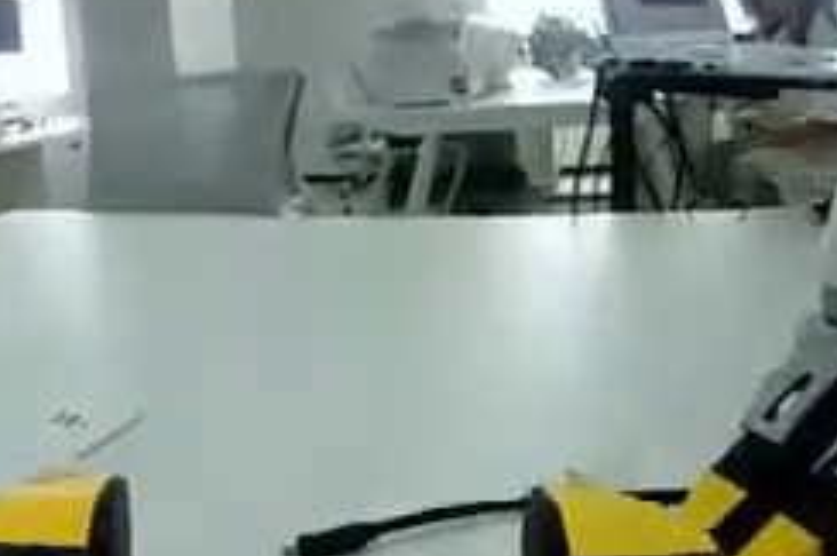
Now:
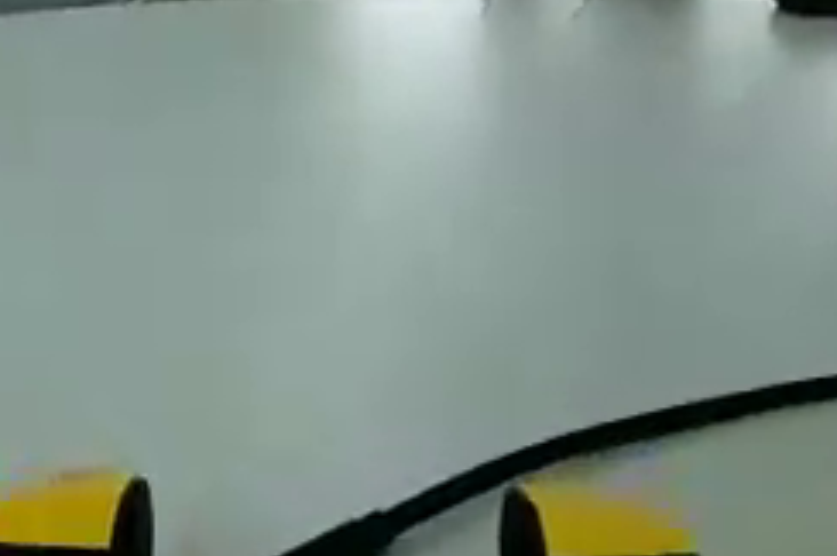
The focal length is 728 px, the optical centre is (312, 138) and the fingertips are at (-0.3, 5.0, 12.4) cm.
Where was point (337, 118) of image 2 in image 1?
[458, 322]
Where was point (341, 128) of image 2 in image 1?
[459, 330]
